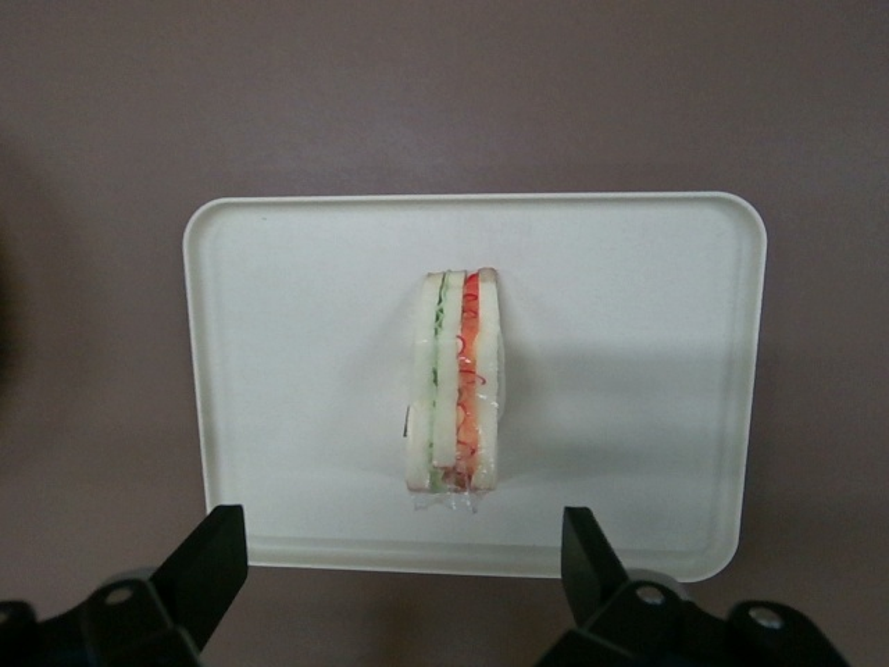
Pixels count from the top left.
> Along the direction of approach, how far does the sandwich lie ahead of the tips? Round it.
approx. 14 cm
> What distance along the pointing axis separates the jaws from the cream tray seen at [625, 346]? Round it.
approx. 20 cm
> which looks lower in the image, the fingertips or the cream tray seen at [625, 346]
the fingertips
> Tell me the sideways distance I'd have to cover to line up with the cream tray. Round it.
13 cm to the right
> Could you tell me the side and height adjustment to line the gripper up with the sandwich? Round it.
2 cm to the right / 0 cm up
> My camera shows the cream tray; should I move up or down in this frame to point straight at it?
up
